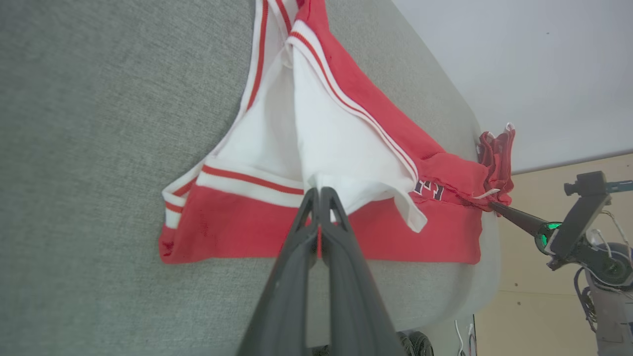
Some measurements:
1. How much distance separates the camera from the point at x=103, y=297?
10.9 cm
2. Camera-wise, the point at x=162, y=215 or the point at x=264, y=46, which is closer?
the point at x=162, y=215
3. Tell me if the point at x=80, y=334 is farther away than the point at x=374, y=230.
no
